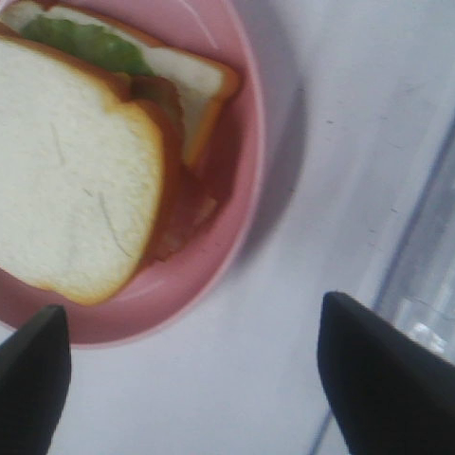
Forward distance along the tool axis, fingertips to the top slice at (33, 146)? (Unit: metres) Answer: 0.096 m
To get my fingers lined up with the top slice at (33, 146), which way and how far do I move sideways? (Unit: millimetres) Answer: left 62 mm
